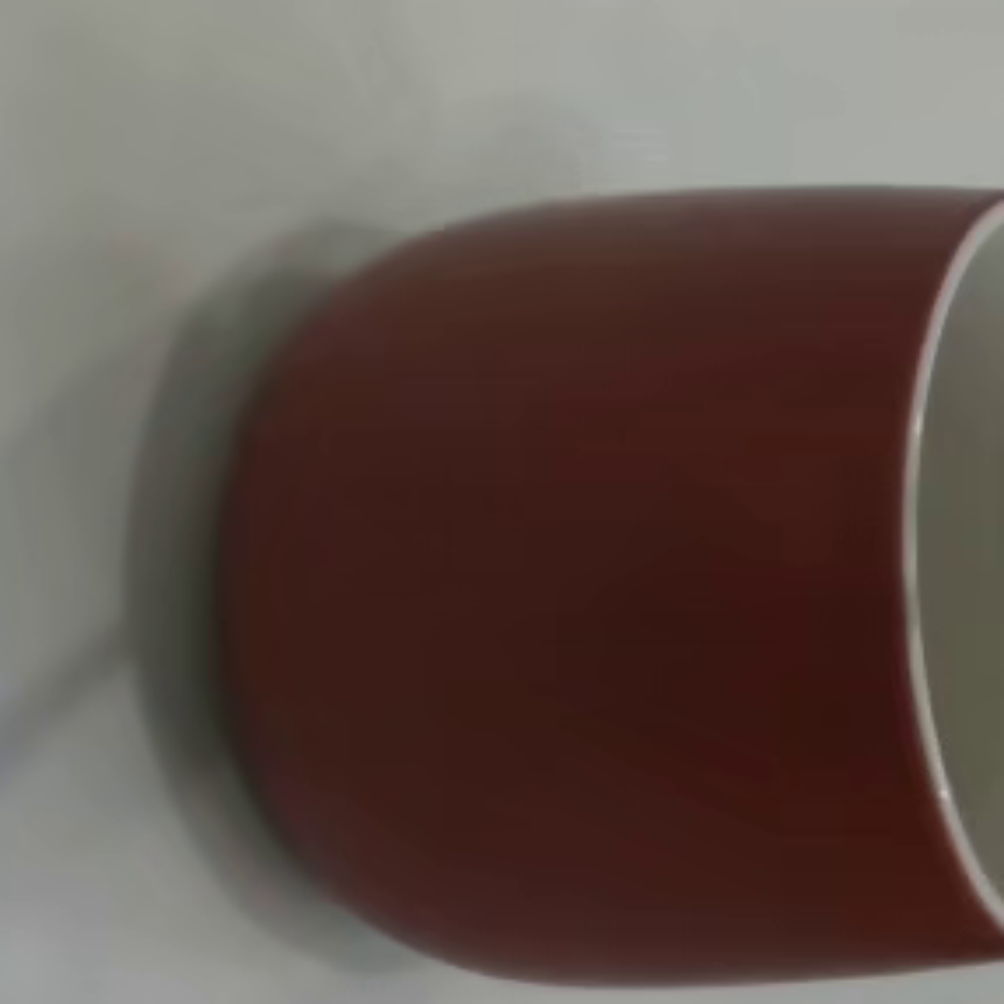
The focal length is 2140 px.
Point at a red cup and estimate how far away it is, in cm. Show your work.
Pixel: (592, 585)
Opposite edges: (666, 196), (685, 980)
Size in the image = √((685 - 666)² + (980 - 196)²) = 784 px
Real size ≈ 8.7 cm
Depth = focal length · real size / size in the image = 2140 · 8.7 / 784 = 23.7 cm
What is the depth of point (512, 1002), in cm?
30.8
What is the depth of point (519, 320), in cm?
23.0
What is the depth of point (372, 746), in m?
0.235
